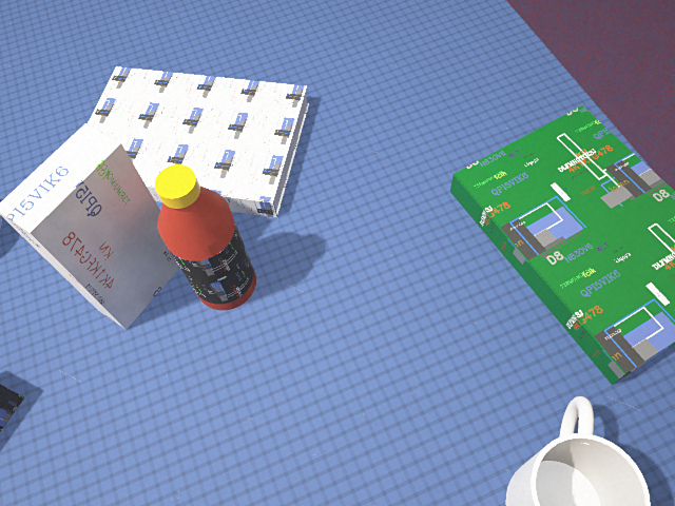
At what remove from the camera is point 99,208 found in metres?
0.450

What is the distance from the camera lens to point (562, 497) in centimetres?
46.4

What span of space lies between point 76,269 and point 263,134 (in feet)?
0.812

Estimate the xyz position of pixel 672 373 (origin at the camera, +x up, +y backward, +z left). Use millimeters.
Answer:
(-102, -509, -284)

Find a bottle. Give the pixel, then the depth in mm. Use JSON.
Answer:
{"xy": [204, 239], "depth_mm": 458}

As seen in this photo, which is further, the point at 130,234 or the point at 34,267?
the point at 34,267

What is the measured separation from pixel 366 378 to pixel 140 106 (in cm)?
38.5

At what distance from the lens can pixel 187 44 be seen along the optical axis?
0.739 metres

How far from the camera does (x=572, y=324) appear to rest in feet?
1.699

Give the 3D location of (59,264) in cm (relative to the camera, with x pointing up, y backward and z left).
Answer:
(-0.8, -44.8, 20.7)

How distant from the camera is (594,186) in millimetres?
568

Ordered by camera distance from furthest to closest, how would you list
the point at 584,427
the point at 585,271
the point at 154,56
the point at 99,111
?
the point at 154,56 → the point at 99,111 → the point at 585,271 → the point at 584,427

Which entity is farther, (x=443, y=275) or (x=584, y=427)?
(x=443, y=275)

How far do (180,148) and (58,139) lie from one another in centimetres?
16.2

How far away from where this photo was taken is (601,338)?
0.495 m

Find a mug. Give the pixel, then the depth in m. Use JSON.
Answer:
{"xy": [578, 469], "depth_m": 0.470}

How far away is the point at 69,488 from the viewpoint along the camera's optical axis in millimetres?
493

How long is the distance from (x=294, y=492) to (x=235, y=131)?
361 millimetres

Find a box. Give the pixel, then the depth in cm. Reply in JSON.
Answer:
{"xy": [95, 225], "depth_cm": 45.5}

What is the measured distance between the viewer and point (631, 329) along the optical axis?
0.498 meters

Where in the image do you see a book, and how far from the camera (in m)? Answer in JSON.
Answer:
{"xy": [583, 235], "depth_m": 0.543}
